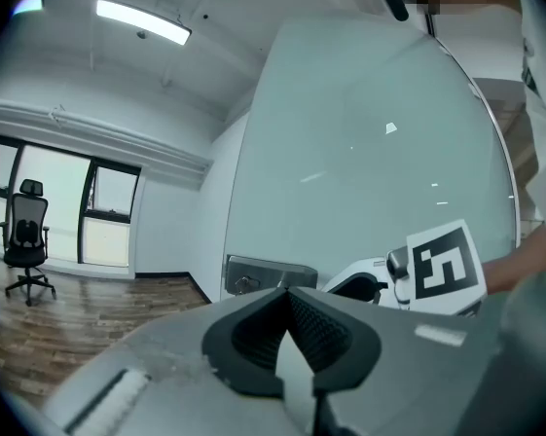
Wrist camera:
Distance of pixel (194, 227) from the lens, in metres? Tell me briefly. Answer: Pixel (194, 227) sits about 2.28 metres away.
Distance of pixel (176, 123) from the lens, in metres? Tell me briefly. Answer: Pixel (176, 123) sits about 1.89 metres away.
Distance of pixel (199, 235) from the lens, in metres? Tell me briefly. Answer: Pixel (199, 235) sits about 2.10 metres away.
Distance of pixel (220, 121) from the lens, in metres? Tell me briefly. Answer: Pixel (220, 121) sits about 2.33 metres away.
Distance of pixel (222, 94) from the lens, in metres? Tell me briefly. Answer: Pixel (222, 94) sits about 1.99 metres away.
